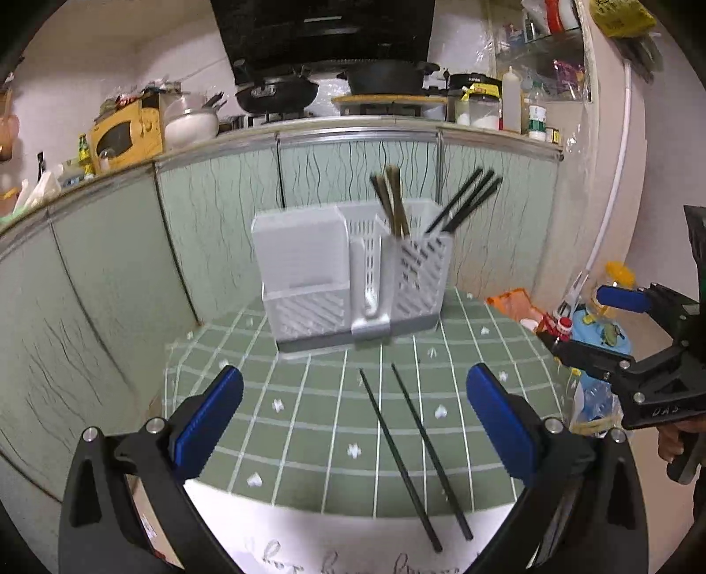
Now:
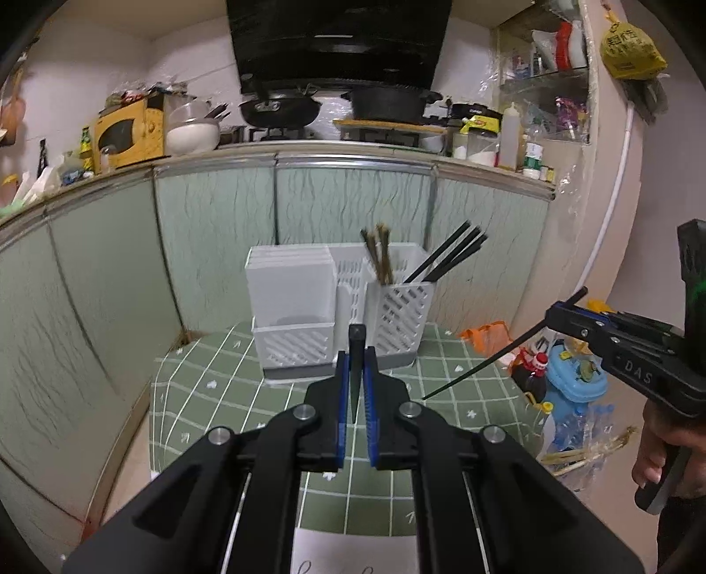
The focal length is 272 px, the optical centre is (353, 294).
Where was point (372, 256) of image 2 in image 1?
[383, 205]
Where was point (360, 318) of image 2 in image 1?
[376, 279]
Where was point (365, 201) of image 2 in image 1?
[372, 172]
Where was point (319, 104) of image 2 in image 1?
[316, 85]
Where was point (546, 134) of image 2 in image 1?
[548, 96]
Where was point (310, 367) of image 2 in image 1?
[328, 337]
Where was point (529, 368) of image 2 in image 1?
[554, 333]
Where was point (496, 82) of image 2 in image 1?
[491, 52]
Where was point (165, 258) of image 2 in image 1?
[174, 252]
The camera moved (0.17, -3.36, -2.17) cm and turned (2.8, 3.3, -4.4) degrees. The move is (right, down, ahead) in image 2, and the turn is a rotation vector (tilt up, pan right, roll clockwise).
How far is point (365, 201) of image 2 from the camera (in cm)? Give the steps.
Match in image 1: (372, 172)
Lens distortion: too large to triangulate
Estimated depth ≈ 72.7 cm
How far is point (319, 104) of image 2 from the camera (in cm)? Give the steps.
Match in image 1: (316, 85)
Lens distortion: too large to triangulate
Estimated depth ≈ 83.5 cm
